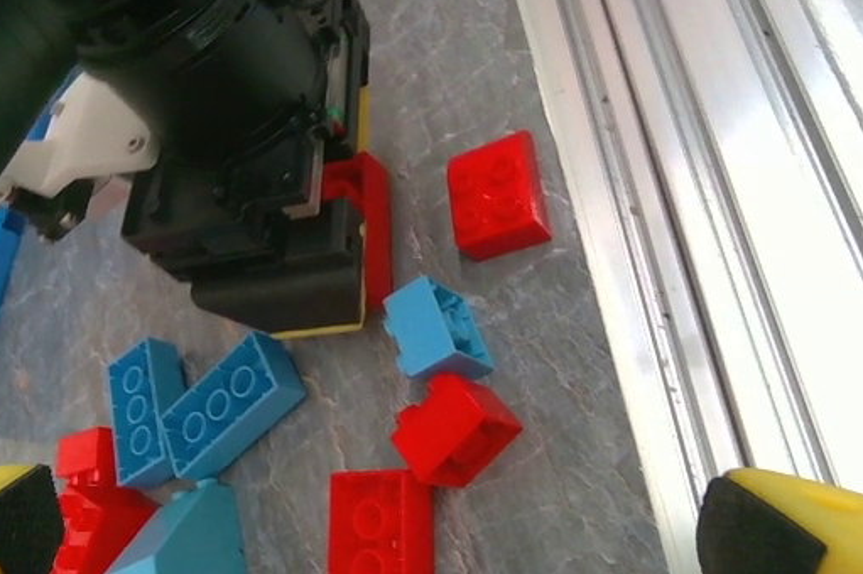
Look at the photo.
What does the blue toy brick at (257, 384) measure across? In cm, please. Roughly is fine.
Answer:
4
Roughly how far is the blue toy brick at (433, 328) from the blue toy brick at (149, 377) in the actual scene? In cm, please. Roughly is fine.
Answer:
16
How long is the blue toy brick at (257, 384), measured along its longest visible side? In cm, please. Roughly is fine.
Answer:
7
